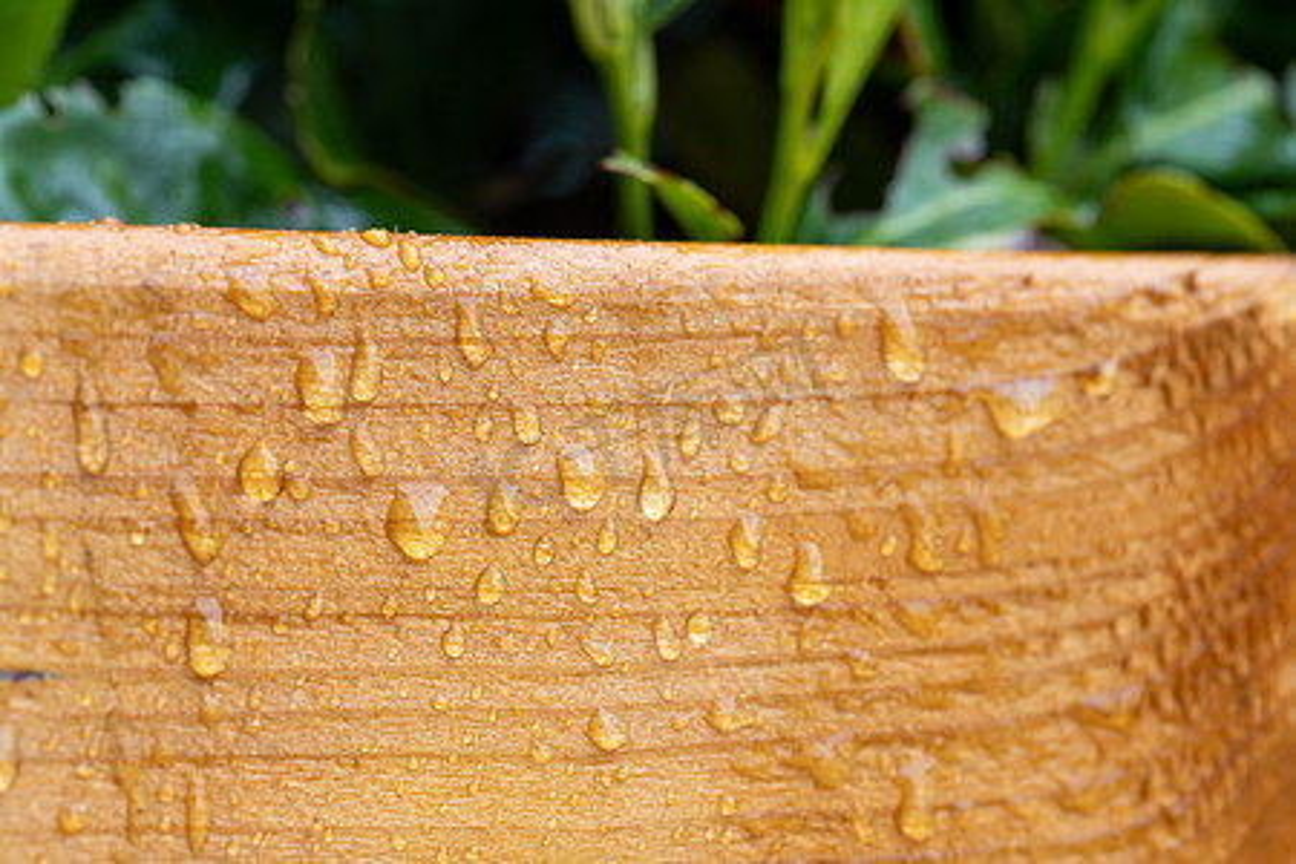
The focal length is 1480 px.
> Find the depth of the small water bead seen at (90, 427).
Roughly 13.6 centimetres.
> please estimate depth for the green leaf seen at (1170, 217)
It's 19.9 centimetres away.
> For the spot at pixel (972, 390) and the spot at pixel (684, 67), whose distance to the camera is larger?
The spot at pixel (684, 67) is deeper.
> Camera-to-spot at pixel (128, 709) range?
Roughly 13.8 centimetres from the viewpoint.
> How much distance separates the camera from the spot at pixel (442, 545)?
Maybe 14.0 centimetres.
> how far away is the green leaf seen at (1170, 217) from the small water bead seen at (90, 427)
Somewhere around 14.0 centimetres.
